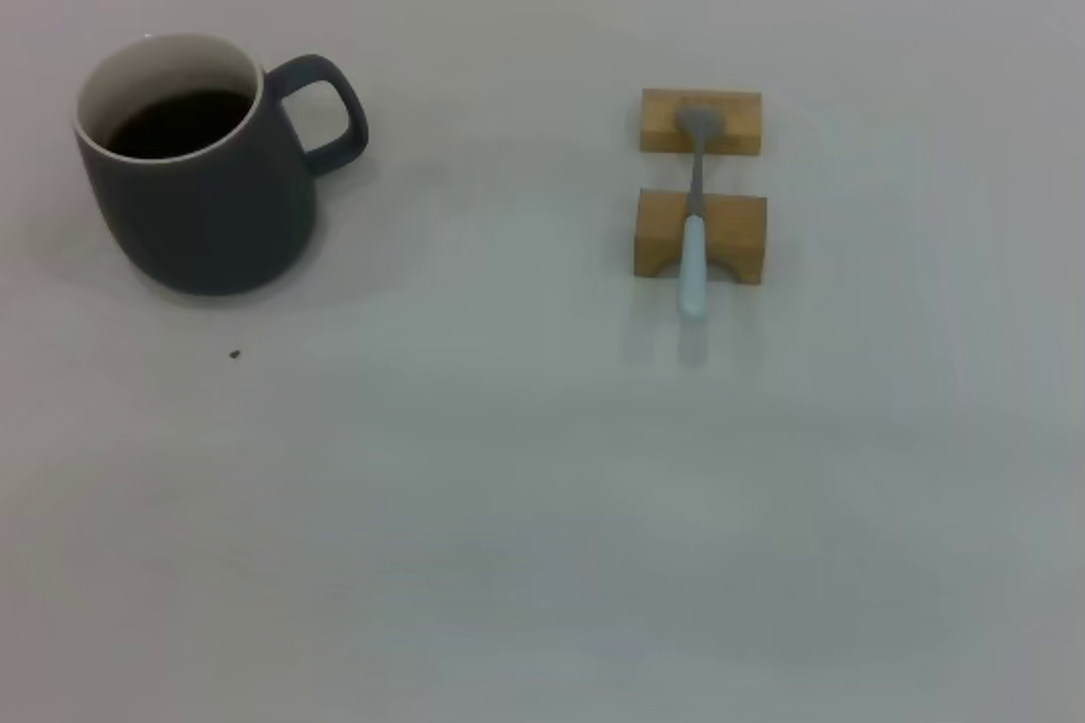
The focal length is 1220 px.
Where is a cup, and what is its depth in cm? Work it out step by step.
Pixel: (202, 194)
Opposite edges: (191, 295), (235, 47)
Size in the image = sqrt((235 - 191)^2 + (295 - 47)^2) = 252 px
Physical size ≈ 11.2 cm
Distance from the camera = focal length * physical size / size in the image = 1220 * 11.2 / 252 = 54.2 cm
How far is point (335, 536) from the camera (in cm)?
51.3
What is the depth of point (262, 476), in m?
0.527
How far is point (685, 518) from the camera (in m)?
0.520
